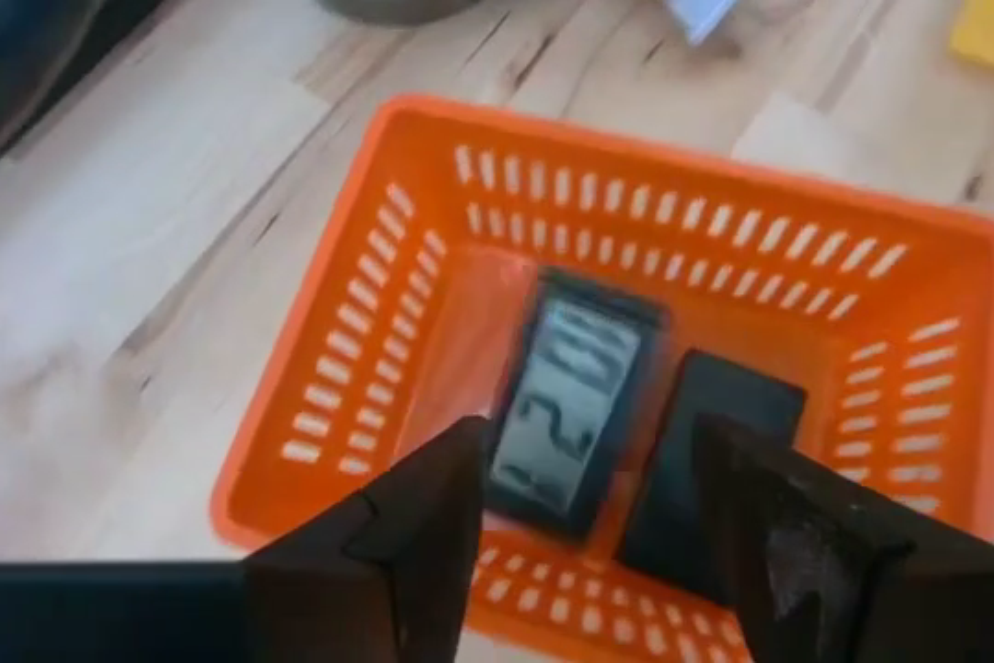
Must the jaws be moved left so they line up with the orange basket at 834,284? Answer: No
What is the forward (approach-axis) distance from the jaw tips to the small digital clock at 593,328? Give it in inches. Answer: 2.0 in
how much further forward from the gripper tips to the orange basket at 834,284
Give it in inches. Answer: 2.4 in
